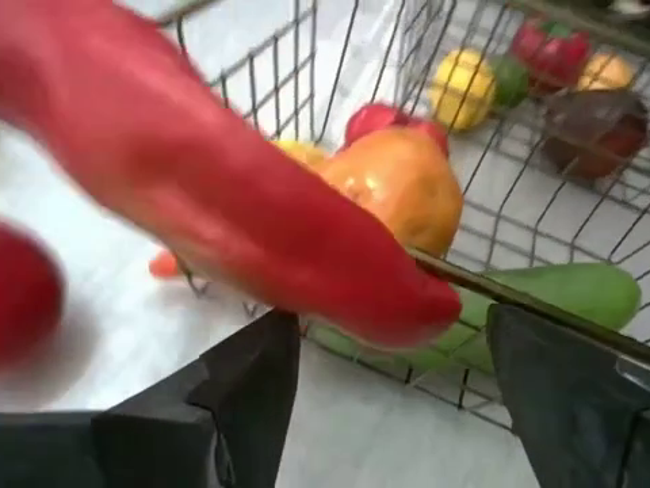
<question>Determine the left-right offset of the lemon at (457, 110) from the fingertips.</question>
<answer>Roughly 6.6 centimetres to the right.</answer>
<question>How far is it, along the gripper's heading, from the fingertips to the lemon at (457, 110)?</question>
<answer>24.8 centimetres or so.</answer>
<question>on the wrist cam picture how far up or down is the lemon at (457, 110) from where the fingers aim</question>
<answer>Nudge it 4.0 centimetres up.</answer>
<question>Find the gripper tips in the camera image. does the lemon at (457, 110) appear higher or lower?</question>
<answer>In the camera image, the lemon at (457, 110) appears higher than the gripper tips.</answer>
